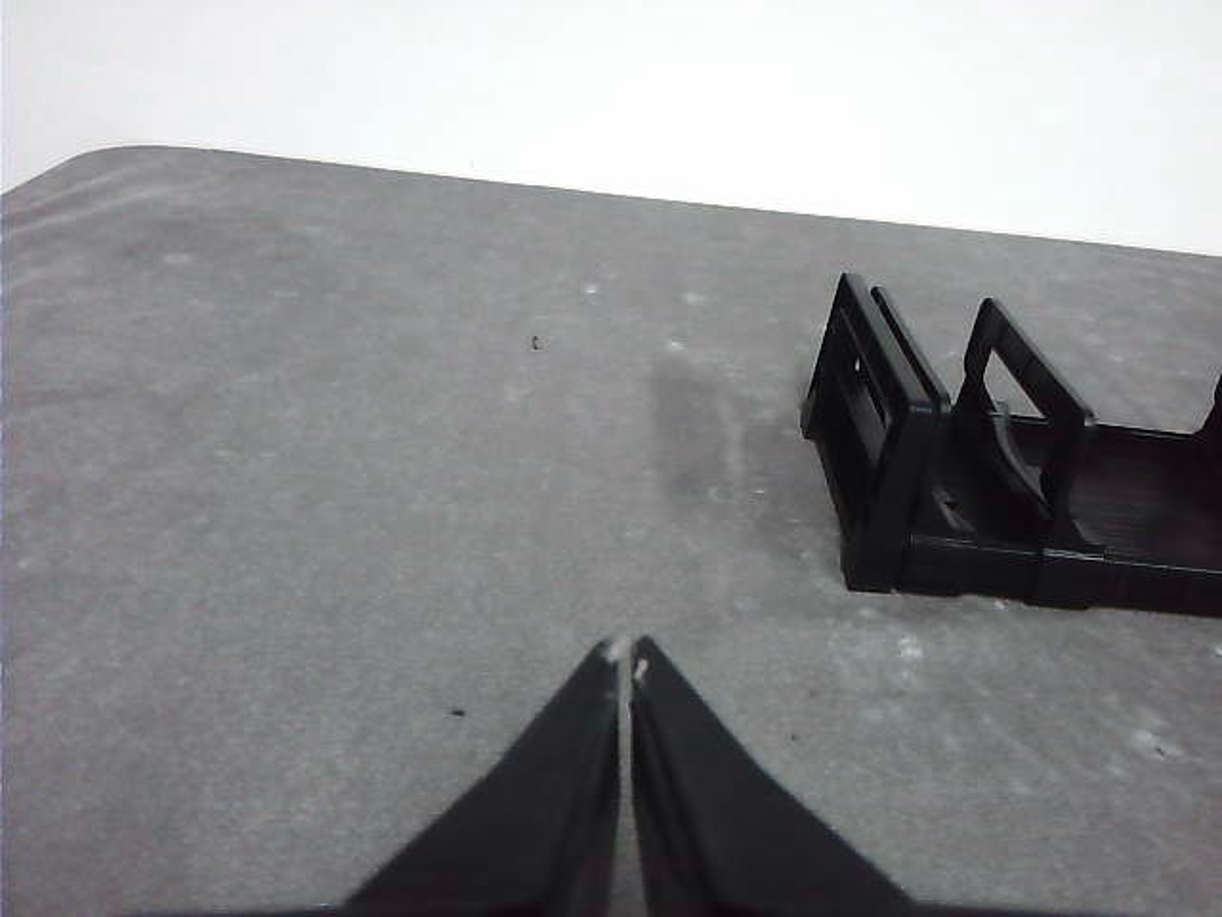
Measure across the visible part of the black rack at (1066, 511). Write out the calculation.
True size ≈ 10.1 cm
Edges: (1004, 596), (1026, 337)
Size in pixels = √((1026 − 1004)² + (596 − 337)²) = 260 px
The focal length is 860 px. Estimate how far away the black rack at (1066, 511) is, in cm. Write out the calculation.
Depth = focal length × true size / size in pixels = 860 × 10.1 / 260 = 33.4 cm
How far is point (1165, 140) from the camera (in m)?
0.69
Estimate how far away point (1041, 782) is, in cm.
25.7
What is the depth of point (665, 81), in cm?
66.6
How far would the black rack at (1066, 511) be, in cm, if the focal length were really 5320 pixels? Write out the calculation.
Depth = focal length × true size / size in pixels = 5320 × 10.1 / 260 = 206.7 cm
